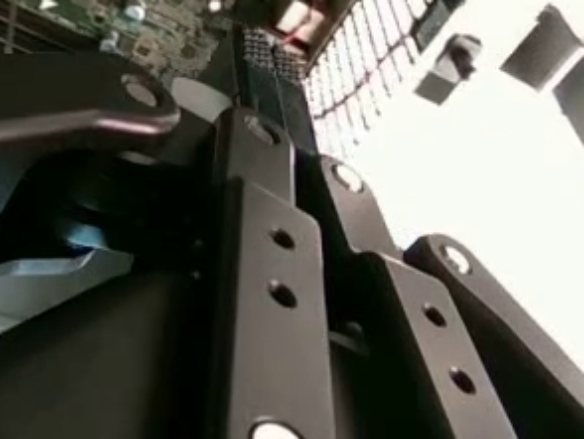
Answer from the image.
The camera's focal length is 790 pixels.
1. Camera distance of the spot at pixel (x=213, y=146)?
The depth is 12cm.
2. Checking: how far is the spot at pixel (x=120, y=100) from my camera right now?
I'd estimate 11cm.
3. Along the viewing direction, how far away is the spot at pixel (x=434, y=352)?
10cm.
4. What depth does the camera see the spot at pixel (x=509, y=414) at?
Estimated at 12cm.
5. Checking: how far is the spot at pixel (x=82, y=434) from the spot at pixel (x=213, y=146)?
6cm or so.
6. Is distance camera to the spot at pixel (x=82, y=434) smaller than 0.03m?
nope
